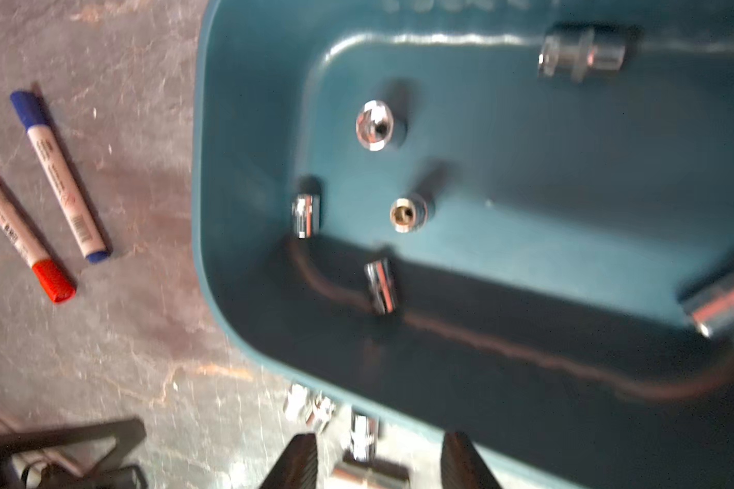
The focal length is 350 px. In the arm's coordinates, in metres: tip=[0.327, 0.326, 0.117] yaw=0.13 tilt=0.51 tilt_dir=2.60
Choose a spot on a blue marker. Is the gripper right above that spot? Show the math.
Blue marker: pixel (55, 173)
Going straight down, the gripper lands at: (448, 335)
Offset right in the picture ≈ -0.316 m
Offset up in the picture ≈ 0.083 m
Picture right, in the arm's axes = (cos(yaw), sin(yaw)) = (cos(0.13), sin(0.13)) = (0.992, 0.130)
Picture up, in the arm's axes = (-sin(yaw), cos(yaw)) = (-0.130, 0.992)
Move = offset right × picture right + offset up × picture up = -0.316 × (0.992, 0.130) + 0.083 × (-0.130, 0.992) = (-0.324, 0.041) m
Target = tip + move = (0.327, 0.326) + (-0.324, 0.041) = (0.003, 0.367) m
Distance to move = √((-0.324)² + 0.041²) = 0.327 m
Lined up (within 0.02 m)? 0.327 ≥ 0.02, so no
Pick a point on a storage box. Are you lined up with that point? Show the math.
Storage box: pixel (233, 87)
Going straight down, the gripper lands at: (448, 335)
Offset right in the picture ≈ -0.089 m
Offset up in the picture ≈ 0.111 m
Picture right, in the arm's axes = (cos(yaw), sin(yaw)) = (cos(0.13), sin(0.13)) = (0.992, 0.130)
Picture up, in the arm's axes = (-sin(yaw), cos(yaw)) = (-0.130, 0.992)
Move = offset right × picture right + offset up × picture up = -0.089 × (0.992, 0.130) + 0.111 × (-0.130, 0.992) = (-0.103, 0.099) m
Target = tip + move = (0.327, 0.326) + (-0.103, 0.099) = (0.224, 0.425) m
Distance to move = √((-0.103)² + 0.099²) = 0.143 m
Lined up (within 0.02 m)? 0.143 ≥ 0.02, so no
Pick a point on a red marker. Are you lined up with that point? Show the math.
Red marker: pixel (22, 237)
Going straight down, the gripper lands at: (448, 335)
Offset right in the picture ≈ -0.383 m
Offset up in the picture ≈ 0.031 m
Picture right, in the arm's axes = (cos(yaw), sin(yaw)) = (cos(0.13), sin(0.13)) = (0.992, 0.130)
Picture up, in the arm's axes = (-sin(yaw), cos(yaw)) = (-0.130, 0.992)
Move = offset right × picture right + offset up × picture up = -0.383 × (0.992, 0.130) + 0.031 × (-0.130, 0.992) = (-0.384, -0.019) m
Target = tip + move = (0.327, 0.326) + (-0.384, -0.019) = (-0.057, 0.307) m
Distance to move = √((-0.384)² + (-0.019)²) = 0.384 m
Lined up (within 0.02 m)? 0.384 ≥ 0.02, so no
